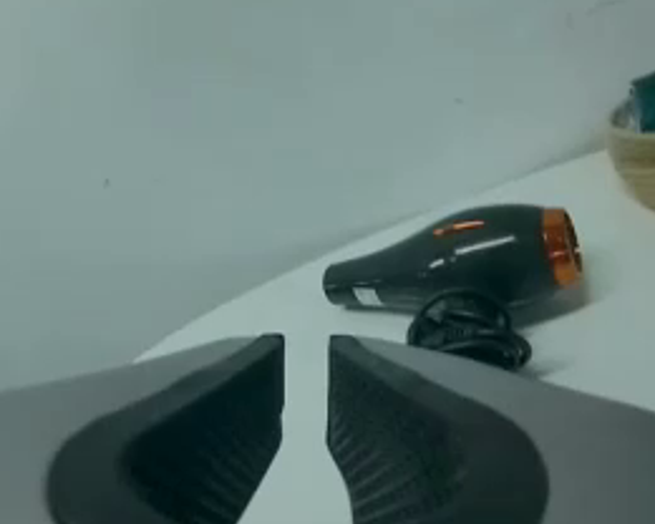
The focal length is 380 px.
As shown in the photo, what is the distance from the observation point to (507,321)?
0.870 feet

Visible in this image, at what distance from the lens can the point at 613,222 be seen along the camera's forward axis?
1.049 ft

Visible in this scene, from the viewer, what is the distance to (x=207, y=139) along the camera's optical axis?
45.7cm

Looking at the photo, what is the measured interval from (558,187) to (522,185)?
0.045 m

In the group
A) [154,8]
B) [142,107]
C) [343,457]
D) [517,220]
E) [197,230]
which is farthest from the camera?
[197,230]

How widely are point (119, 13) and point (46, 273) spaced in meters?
0.531

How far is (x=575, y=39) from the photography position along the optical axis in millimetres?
334

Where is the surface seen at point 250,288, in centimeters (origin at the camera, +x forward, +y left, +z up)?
(58.5, 11.7, -4.2)

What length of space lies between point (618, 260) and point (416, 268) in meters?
0.178

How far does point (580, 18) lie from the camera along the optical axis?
320 mm

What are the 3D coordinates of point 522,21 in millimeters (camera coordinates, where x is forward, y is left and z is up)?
(332, -219, 250)

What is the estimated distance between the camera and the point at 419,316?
281 millimetres

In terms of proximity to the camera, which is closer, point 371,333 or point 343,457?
point 343,457

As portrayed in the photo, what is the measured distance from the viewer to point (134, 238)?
1.859 feet

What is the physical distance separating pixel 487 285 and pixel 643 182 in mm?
189

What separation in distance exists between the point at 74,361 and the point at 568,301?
0.967 meters

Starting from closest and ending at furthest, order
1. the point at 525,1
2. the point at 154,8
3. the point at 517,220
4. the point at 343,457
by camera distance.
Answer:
1. the point at 343,457
2. the point at 517,220
3. the point at 525,1
4. the point at 154,8

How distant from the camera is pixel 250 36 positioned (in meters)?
0.375

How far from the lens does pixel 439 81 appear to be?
0.383m

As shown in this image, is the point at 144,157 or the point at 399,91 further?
the point at 144,157

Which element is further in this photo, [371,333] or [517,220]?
[371,333]

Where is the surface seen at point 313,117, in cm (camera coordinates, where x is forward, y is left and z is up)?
(42.4, 1.6, 16.9)

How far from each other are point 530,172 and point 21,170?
2.561ft
